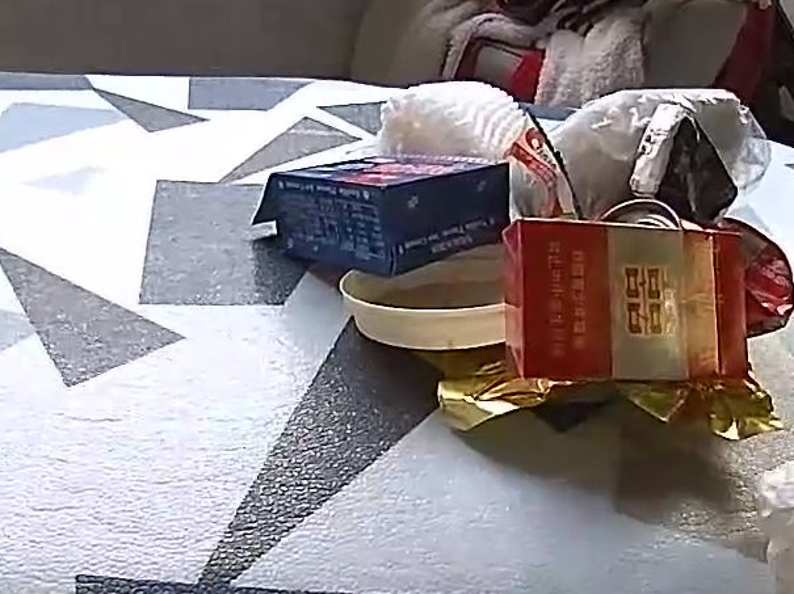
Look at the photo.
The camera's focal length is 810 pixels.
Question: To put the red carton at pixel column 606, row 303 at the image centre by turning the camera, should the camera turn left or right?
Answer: right

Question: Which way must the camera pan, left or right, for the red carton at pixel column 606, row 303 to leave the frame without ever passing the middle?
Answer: left

